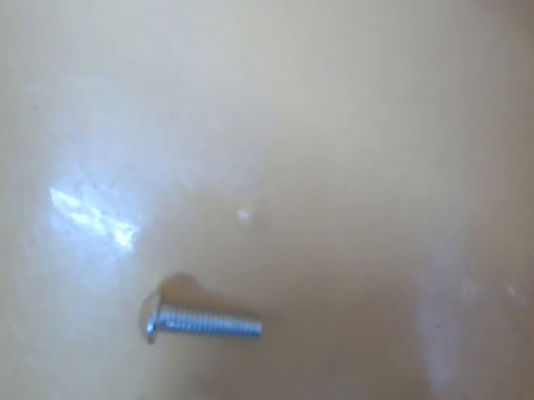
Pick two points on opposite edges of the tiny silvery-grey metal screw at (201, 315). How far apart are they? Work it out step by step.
Physical span ≈ 2.0 cm
Edge pixels: (142, 318), (242, 313)
Span in the image = √((242 - 142)² + (318 - 313)²) = 100 px
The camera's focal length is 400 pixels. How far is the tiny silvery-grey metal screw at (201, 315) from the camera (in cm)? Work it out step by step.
Depth = focal length · physical span / span in the image = 400 · 2.0 / 100 = 8.0 cm
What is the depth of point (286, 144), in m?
0.072
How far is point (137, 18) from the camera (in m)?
0.065
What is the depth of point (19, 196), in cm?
7.4
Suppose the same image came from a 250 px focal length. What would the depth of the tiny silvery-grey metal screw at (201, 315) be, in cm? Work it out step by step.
Depth = focal length · physical span / span in the image = 250 · 2.0 / 100 = 5.0 cm
